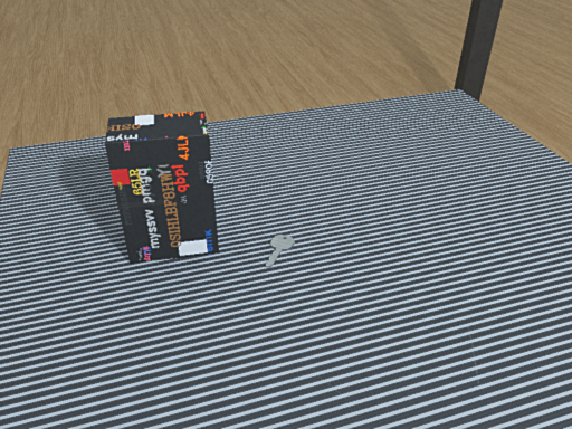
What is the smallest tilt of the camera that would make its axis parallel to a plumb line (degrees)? 54
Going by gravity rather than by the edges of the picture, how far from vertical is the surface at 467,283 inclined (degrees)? 90
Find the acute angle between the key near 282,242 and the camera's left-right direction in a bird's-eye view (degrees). 68
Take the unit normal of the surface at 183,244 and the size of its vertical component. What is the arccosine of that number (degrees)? 90
